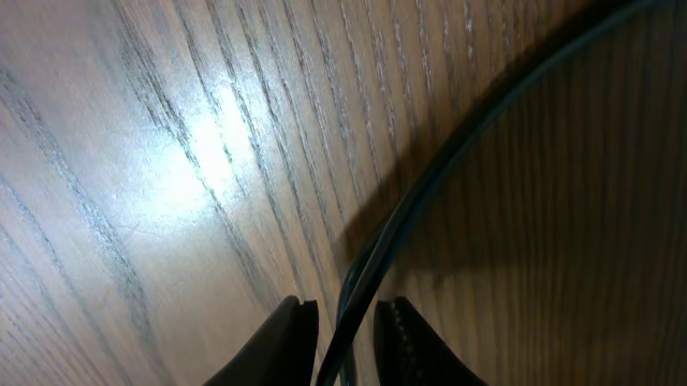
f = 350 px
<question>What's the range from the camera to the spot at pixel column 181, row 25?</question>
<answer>3.4 inches</answer>
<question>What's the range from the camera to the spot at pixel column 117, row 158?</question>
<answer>4.1 inches</answer>
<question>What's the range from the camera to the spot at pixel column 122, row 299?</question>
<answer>5.0 inches</answer>
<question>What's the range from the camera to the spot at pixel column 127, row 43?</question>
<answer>3.5 inches</answer>
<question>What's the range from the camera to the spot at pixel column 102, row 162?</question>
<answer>4.1 inches</answer>
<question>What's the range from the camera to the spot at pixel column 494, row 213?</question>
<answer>4.0 inches</answer>
